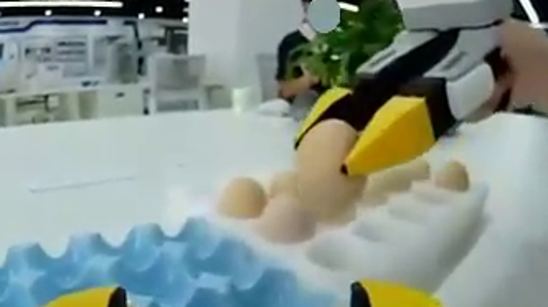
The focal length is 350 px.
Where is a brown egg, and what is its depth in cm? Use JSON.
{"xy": [329, 190], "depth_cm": 16.4}
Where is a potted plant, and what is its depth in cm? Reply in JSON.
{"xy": [367, 32], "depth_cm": 73.9}
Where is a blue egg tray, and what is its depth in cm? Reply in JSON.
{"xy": [212, 297], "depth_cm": 17.1}
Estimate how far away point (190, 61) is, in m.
3.139
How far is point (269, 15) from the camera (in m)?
3.578
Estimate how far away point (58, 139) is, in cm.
72.0
